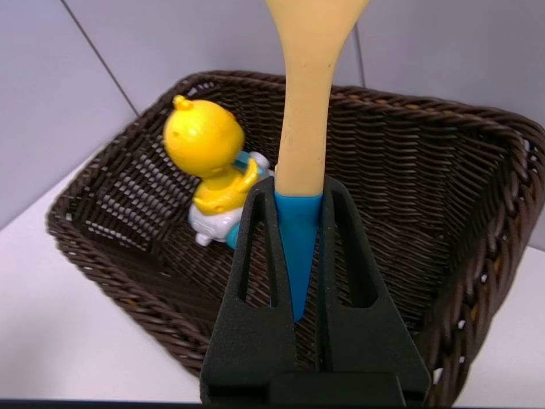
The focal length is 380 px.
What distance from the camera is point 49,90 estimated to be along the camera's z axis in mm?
474

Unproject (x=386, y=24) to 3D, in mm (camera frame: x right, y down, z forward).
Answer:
(64, -102, 215)

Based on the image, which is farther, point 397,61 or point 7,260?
point 7,260

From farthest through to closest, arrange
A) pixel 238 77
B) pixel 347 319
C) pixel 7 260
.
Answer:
pixel 7 260 → pixel 238 77 → pixel 347 319

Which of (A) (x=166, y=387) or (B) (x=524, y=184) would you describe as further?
(A) (x=166, y=387)

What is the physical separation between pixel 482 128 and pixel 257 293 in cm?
18.3

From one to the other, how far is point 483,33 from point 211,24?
211 mm

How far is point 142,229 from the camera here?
0.34 meters

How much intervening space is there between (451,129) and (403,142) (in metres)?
0.03

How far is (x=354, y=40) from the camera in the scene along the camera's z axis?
0.770ft

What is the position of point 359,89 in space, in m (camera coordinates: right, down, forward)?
(0.058, -0.077, 0.251)

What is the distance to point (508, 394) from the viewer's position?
21.4 cm

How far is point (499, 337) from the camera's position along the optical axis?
23.5cm

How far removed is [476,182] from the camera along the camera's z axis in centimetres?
22.4

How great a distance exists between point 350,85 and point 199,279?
7.73 inches

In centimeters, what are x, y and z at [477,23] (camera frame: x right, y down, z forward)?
(10.0, -8.8, 18.4)

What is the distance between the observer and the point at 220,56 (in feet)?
1.11

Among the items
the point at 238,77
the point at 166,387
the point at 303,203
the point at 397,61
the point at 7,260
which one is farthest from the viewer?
the point at 7,260

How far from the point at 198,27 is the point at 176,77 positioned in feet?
0.33

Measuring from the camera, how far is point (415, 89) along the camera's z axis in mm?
233

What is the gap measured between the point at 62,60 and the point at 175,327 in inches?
17.46

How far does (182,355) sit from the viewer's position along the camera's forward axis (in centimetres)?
17.7
